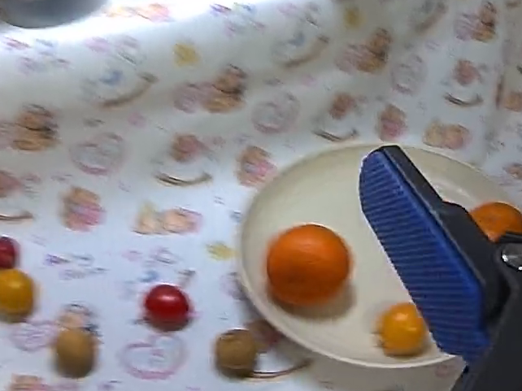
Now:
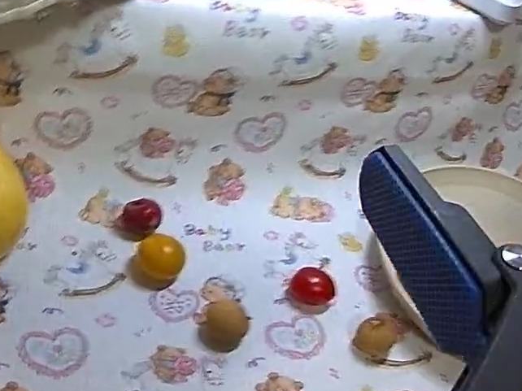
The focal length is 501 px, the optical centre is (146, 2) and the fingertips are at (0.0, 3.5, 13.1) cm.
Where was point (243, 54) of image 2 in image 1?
[47, 87]
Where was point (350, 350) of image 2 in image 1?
[214, 365]
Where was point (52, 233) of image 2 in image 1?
out of view
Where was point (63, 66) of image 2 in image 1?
out of view
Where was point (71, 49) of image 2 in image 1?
out of view
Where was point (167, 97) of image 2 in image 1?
out of view
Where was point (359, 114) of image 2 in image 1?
[204, 117]
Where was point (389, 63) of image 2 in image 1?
[217, 62]
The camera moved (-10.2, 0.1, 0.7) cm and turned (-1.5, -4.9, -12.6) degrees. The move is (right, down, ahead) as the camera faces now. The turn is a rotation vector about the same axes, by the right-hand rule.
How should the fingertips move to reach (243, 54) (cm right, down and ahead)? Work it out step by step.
Match in image 1: (47, 87)
Lens distortion: small
Without the rotation = (47, 87) rotated by (1.5, 4.9, 12.6) degrees = (76, 54)
Parallax in x = 76 - 243 = -167 px
Pixels from centre = 76 - 146 = -70 px
Depth = (focal length * move right - pixels from centre * move ahead) / parallax = (501 * (-10.2) - (-70) * 0.7) / (-167) = (-5110.2 - (-49)) / (-167) = -5061.2 / (-167) = 30.3 cm
Right of the camera = (x - centre x) * depth / focal length = (243 - 146) * 30.3 / 501 = 5.9 cm
Down from the camera = (y - centre y) * depth / focal length = (54 - 2) * 30.3 / 501 = 3.1 cm
From the fingertips = (right, down, depth) - fingertips = (5.9, 3.1, 30.3) - (0.0, 3.5, 13.1) = (5.9, -0.4, 17.2) cm
Between the fingers? no
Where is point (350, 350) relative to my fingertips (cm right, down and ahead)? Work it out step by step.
Match in image 1: (214, 365)
Lens distortion: too large to triangulate
Depth ≈ 21.2 cm
Right of the camera ≈ 11.4 cm
Down from the camera ≈ 19.4 cm
From the fingertips = (right, down, depth) - fingertips = (11.4, 19.4, 21.2) - (0.0, 3.5, 13.1) = (11.4, 15.9, 8.1) cm
Between the fingers? no
